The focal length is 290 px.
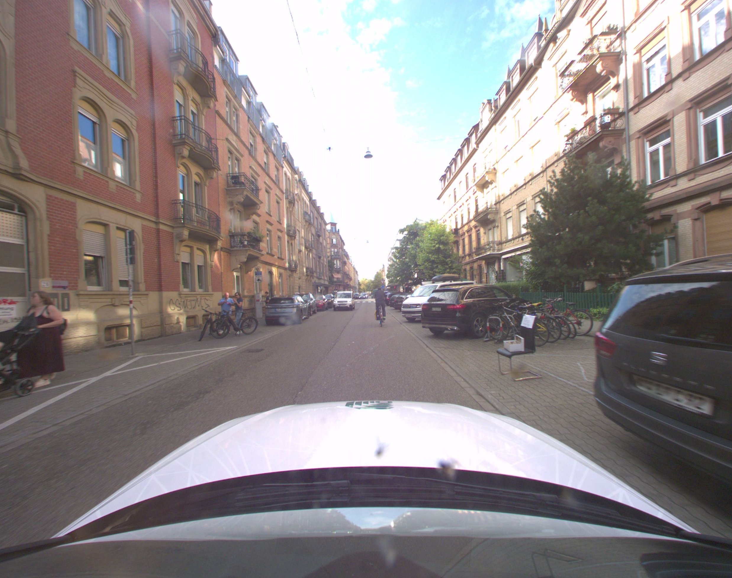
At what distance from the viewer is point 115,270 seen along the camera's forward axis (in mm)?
9207

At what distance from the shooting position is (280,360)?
676 centimetres

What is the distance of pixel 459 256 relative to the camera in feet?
119

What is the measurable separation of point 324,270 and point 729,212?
47122mm

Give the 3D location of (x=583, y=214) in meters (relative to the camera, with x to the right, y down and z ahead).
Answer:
(8.13, -2.74, 10.75)

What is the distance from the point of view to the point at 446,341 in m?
8.51

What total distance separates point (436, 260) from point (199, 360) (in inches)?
1098

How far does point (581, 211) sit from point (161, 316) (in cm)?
1621

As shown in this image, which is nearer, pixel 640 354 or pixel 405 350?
pixel 640 354

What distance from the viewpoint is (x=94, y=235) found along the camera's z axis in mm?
8769

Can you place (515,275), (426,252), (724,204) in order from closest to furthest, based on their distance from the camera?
1. (724,204)
2. (515,275)
3. (426,252)

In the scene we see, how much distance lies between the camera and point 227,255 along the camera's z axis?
16.3 metres

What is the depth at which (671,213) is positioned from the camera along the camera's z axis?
442 inches

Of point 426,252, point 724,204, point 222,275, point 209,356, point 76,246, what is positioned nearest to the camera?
point 209,356

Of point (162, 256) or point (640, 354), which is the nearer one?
point (640, 354)

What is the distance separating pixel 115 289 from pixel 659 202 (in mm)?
20133

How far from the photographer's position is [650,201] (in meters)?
12.0

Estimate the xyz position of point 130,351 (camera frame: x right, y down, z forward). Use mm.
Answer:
(-6584, 1731, 8026)

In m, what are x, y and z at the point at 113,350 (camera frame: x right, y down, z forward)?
(-7.12, 1.72, 8.07)

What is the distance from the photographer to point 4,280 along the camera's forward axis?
710cm

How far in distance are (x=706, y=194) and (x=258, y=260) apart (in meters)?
20.8

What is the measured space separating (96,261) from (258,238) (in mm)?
9303

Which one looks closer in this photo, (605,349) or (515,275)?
(605,349)
